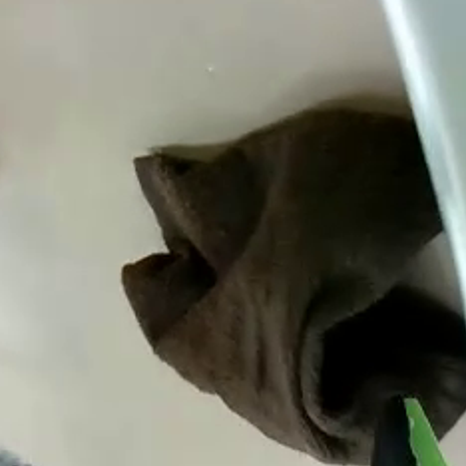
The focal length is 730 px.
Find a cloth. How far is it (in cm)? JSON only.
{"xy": [301, 277], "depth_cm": 19.6}
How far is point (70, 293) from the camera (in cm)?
41.4
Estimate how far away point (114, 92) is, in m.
0.29
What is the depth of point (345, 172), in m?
0.20
